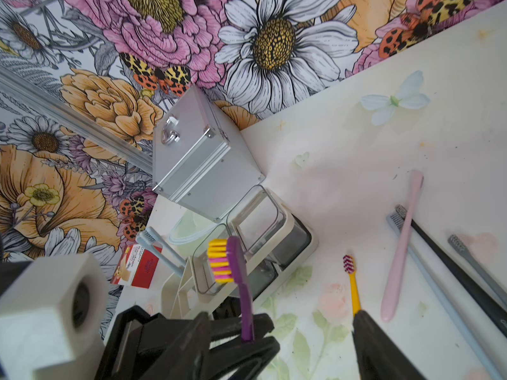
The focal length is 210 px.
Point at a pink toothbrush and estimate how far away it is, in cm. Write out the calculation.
Location: (395, 274)
Opposite edges: (385, 321), (419, 171)
Size in the image = sqrt((419 - 385)^2 + (321 - 171)^2) = 154 px
Real size ≈ 19.5 cm
Distance = focal length * real size / size in the image = 210 * 19.5 / 154 = 26.6 cm
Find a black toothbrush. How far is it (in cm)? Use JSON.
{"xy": [506, 323], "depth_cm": 20.0}
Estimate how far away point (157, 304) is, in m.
0.51
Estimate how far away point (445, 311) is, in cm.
23.2
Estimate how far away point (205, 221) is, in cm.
54.1
